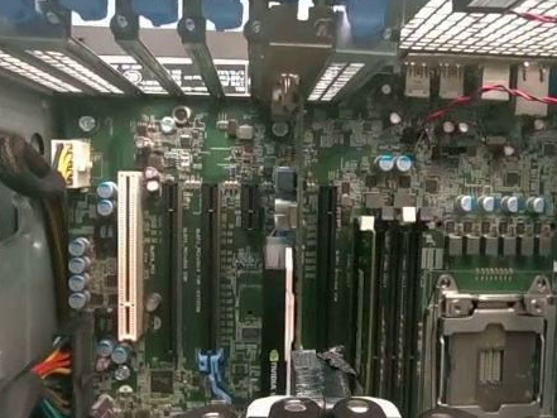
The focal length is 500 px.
[request] Does the camera see pixel (361, 258) from a shorter distance than pixel (515, 22)?
[reply] no
[request] Distance from pixel (489, 56) to pixel (446, 282) in mm? Reply in plain English.
[reply] I get 120 millimetres.
[request] Report the depth value at pixel (489, 56). Measure in mm. Reply in plain English.
[reply] About 230 millimetres.
[request] How far away from the viewer does pixel (403, 304) sit in mm? Reply in plain English.
[reply] 269 millimetres, roughly.
[request] Estimate depth: pixel (446, 341). Measure in mm. Reply in plain English.
[reply] 270 millimetres.
[request] What's the depth of pixel (446, 282) in this frame in mm? Reply in plain English.
[reply] Depth: 272 millimetres.
[request] Guess how far pixel (467, 345) is from the lens. Measure in mm. Reply in plain English.
[reply] Close to 272 millimetres.
